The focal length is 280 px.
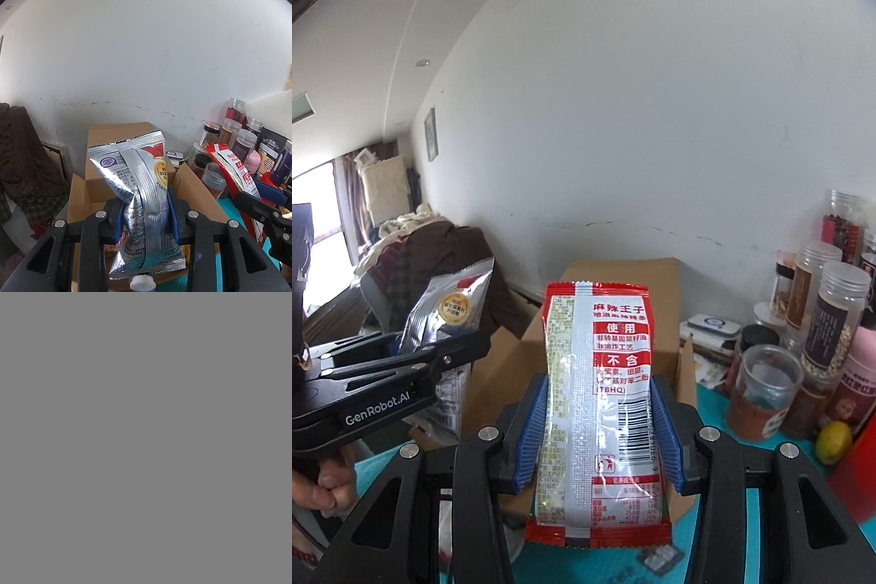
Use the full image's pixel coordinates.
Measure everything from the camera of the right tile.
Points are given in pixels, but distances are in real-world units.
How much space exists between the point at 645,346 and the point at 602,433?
0.145 ft

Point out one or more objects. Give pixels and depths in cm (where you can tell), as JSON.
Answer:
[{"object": "teal table", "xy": [753, 533]}, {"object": "lemon", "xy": [835, 441]}, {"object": "silver bag", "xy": [448, 323], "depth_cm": 15.6}, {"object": "pink bottle", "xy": [870, 354]}]

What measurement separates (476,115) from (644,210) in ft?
3.06

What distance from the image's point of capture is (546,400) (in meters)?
0.11

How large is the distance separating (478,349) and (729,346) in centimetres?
39.9

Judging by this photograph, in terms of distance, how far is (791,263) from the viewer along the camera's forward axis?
0.31m

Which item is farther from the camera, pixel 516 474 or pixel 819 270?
pixel 819 270

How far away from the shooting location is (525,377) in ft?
1.33

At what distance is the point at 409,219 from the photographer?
6.235ft

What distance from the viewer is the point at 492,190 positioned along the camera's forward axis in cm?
104.0

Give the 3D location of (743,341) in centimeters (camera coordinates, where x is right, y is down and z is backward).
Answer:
(21.3, 6.5, -32.1)

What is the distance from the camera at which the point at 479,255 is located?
0.85 m

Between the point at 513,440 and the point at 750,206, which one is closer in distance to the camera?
the point at 513,440

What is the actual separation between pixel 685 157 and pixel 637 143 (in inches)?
4.40

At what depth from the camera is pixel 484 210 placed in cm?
116.4

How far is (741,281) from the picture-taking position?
429mm

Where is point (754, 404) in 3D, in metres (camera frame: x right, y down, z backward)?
(0.186, 0.122, -0.243)

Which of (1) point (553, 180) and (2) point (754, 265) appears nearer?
(2) point (754, 265)
